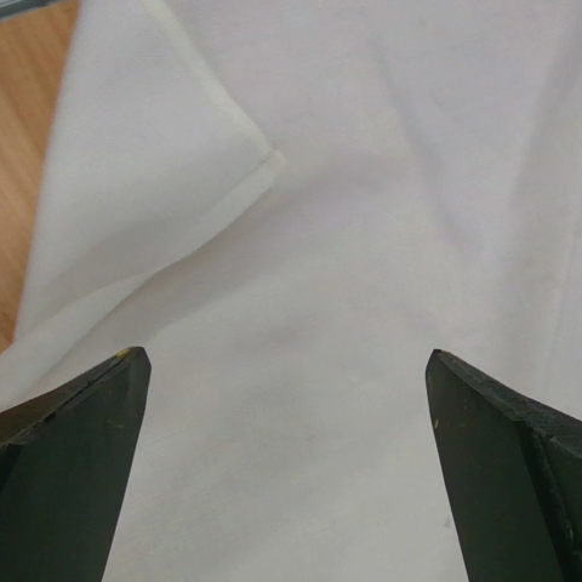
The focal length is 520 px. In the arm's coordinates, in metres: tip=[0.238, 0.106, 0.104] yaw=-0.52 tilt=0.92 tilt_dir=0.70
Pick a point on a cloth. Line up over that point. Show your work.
Cloth: at (363, 178)
Going straight down, the gripper lands at: (199, 327)
Gap right in the image ~ 0.084 m
Gap up in the image ~ 0.075 m
Image right, in the arm's axes = (cos(yaw), sin(yaw)) = (cos(-0.52), sin(-0.52)) = (0.868, -0.497)
Image up, in the arm's axes = (-sin(yaw), cos(yaw)) = (0.497, 0.868)
Move = gap right * image right + gap up * image up = 0.084 * (0.868, -0.497) + 0.075 * (0.497, 0.868) = (0.110, 0.023) m
Goal = tip + move = (0.238, 0.106) + (0.110, 0.023) = (0.348, 0.129) m
Length of the move = sqrt(0.110**2 + 0.023**2) = 0.112 m
Lined up to begin with (within 0.02 m)? 0.112 >= 0.02, so no
